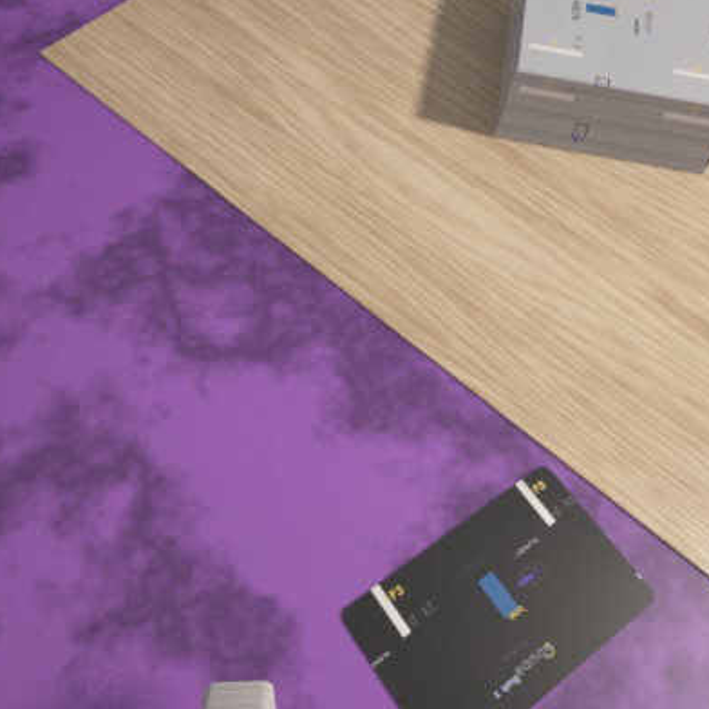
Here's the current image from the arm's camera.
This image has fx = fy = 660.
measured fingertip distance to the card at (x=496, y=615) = 11cm
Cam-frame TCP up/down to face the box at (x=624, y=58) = Up
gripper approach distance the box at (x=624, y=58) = 23cm
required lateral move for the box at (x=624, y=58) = Right
